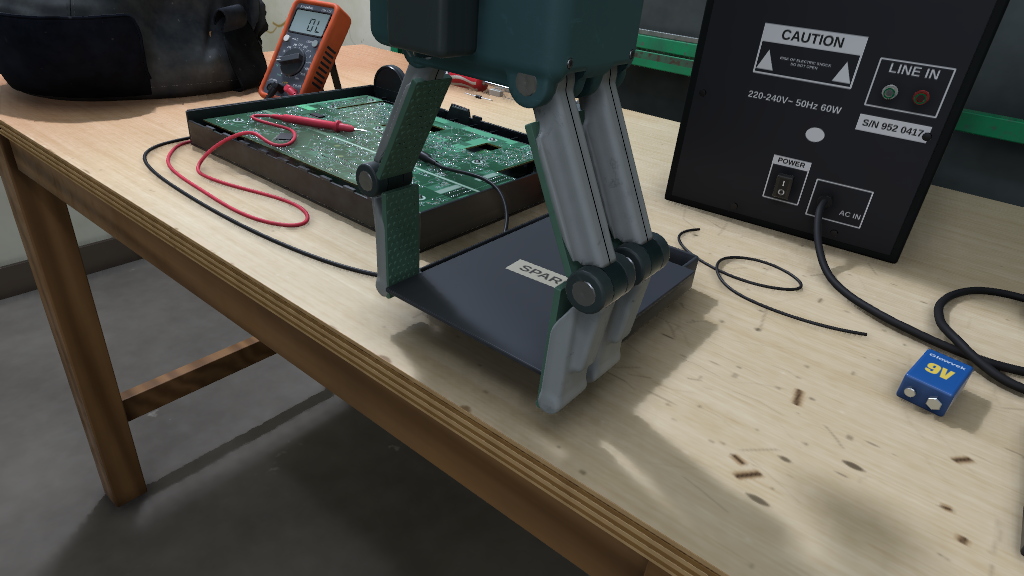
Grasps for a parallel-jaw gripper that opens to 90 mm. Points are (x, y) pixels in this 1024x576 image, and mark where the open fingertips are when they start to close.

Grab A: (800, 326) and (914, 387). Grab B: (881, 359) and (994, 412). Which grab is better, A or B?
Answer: B

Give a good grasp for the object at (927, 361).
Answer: [[889, 369], [976, 410]]

